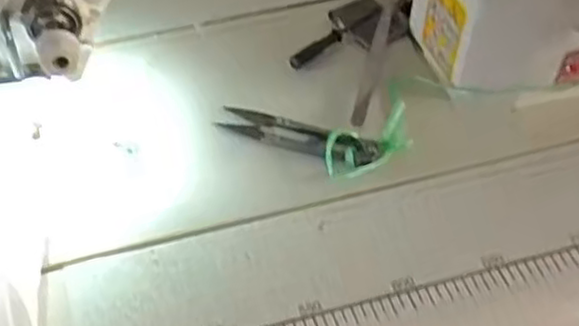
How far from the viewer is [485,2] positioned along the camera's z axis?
397 millimetres

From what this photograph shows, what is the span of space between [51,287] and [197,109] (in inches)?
5.67

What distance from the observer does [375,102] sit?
1.473 feet

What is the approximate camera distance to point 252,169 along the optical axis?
1.353 ft

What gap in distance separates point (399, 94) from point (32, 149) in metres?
0.225

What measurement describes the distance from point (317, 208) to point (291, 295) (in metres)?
0.057

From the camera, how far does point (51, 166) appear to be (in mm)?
408

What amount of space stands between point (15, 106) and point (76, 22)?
130 mm

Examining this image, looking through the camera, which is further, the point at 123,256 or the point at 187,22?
the point at 187,22

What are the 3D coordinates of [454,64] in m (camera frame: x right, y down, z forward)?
(0.099, -0.059, 0.442)

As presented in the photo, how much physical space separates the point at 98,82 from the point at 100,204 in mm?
92

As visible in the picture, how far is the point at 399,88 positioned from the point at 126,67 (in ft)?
0.575

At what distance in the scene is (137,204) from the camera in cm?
40.0

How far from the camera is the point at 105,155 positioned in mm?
419

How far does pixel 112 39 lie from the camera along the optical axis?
485 millimetres

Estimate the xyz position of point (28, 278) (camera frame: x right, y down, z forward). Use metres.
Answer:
(-0.128, 0.056, 0.342)

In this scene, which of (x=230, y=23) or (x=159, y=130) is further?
(x=230, y=23)

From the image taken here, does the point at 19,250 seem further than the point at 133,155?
No

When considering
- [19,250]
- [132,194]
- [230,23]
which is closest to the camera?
[19,250]

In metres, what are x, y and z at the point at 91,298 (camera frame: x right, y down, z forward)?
(-0.100, 0.068, 0.353)

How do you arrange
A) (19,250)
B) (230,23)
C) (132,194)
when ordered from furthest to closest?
(230,23)
(132,194)
(19,250)

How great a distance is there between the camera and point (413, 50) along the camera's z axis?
0.480m

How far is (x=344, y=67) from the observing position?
0.471 m
